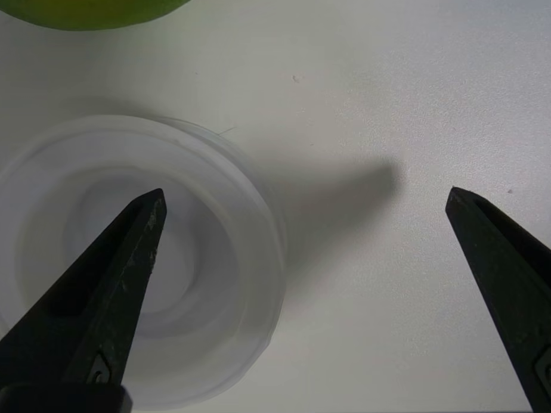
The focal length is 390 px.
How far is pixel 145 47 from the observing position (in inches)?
5.73

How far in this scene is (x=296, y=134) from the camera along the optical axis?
0.150m

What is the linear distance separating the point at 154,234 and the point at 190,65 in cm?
7.0

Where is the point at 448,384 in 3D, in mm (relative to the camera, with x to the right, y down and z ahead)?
(77, 79, 171)

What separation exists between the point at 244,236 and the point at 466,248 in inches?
2.67

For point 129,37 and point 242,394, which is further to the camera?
point 242,394

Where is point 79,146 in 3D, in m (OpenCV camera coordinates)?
(-0.062, -0.019, 0.121)

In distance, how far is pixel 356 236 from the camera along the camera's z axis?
15.8 cm

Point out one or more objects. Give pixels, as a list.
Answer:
- white ringed container (217,231)

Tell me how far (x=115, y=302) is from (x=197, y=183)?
5.0cm

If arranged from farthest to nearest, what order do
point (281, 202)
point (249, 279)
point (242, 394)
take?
point (242, 394), point (281, 202), point (249, 279)

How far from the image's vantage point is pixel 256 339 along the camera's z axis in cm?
14.0

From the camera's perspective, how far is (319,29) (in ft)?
0.464

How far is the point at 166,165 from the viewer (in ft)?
0.399

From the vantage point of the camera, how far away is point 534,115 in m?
0.144

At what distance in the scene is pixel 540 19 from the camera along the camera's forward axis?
13.7 centimetres

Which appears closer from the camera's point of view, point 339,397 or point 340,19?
point 340,19

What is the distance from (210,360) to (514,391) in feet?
0.443
